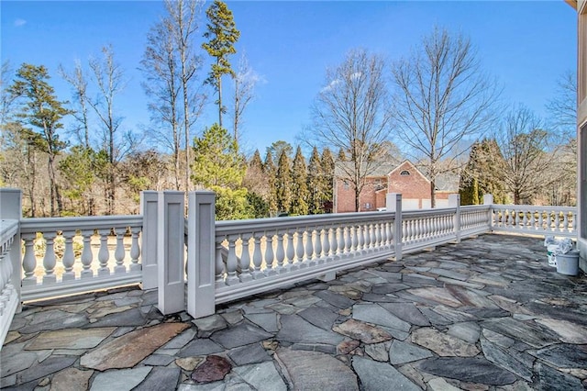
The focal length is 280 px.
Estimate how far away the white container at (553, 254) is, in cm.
435.0
